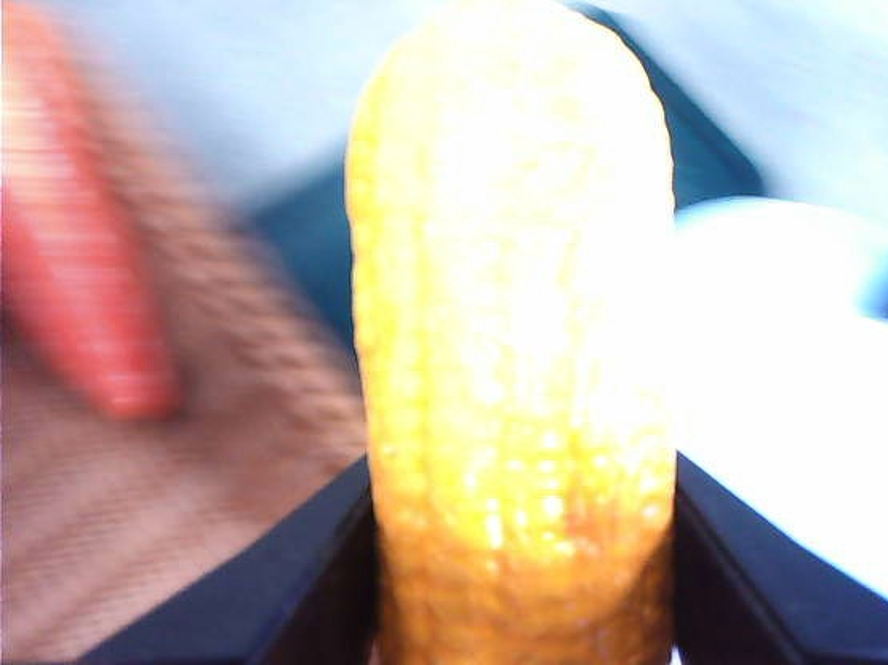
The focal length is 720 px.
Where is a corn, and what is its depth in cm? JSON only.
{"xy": [512, 331], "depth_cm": 8.1}
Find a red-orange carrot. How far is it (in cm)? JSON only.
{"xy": [82, 250], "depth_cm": 23.9}
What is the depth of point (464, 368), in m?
0.08
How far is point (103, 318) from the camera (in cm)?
24.0
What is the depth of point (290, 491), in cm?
24.7
